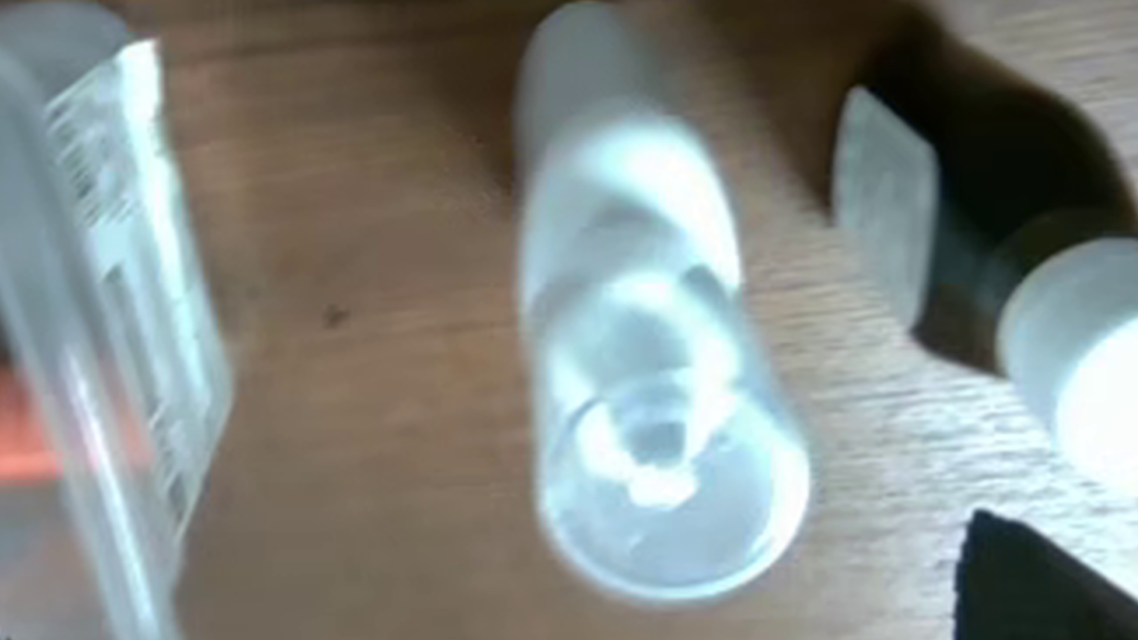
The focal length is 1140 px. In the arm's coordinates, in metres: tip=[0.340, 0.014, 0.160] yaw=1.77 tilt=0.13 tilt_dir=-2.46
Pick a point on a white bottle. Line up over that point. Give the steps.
White bottle: at (670, 449)
Going straight down, the gripper lands at: (473, 102)
Gap right in the image: about 0.026 m
Gap up in the image: about -0.004 m
Image right, in the arm's axes = (cos(yaw), sin(yaw)) = (cos(1.77), sin(1.77)) = (-0.198, 0.980)
Image up, in the arm's axes = (-sin(yaw), cos(yaw)) = (-0.980, -0.198)
Move = gap right * image right + gap up * image up = 0.026 * (-0.198, 0.980) + (-0.004) * (-0.980, -0.198) = (-0.001, 0.026) m
Target = tip + move = (0.340, 0.014) + (-0.001, 0.026) = (0.339, 0.040) m
Distance to move = sqrt((-0.001)^2 + 0.026^2) = 0.026 m
Lined up before the move (within 0.02 m)? 0.026 >= 0.02, so no
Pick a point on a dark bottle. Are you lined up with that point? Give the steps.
Dark bottle: at (982, 201)
Going straight down, the gripper lands at: (473, 102)
Gap right in the image: about 0.083 m
Gap up in the image: about 0.004 m
Image right, in the arm's axes = (cos(yaw), sin(yaw)) = (cos(1.77), sin(1.77)) = (-0.198, 0.980)
Image up, in the arm's axes = (-sin(yaw), cos(yaw)) = (-0.980, -0.198)
Move = gap right * image right + gap up * image up = 0.083 * (-0.198, 0.980) + 0.004 * (-0.980, -0.198) = (-0.020, 0.081) m
Target = tip + move = (0.340, 0.014) + (-0.020, 0.081) = (0.320, 0.095) m
Distance to move = sqrt((-0.020)^2 + 0.081^2) = 0.083 m
Lined up (within 0.02 m)? 0.083 >= 0.02, so no
